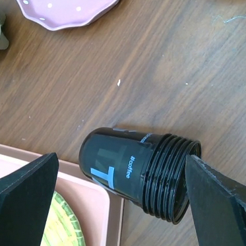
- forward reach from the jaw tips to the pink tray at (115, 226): 32 millimetres
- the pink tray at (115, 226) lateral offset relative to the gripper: left 16 millimetres
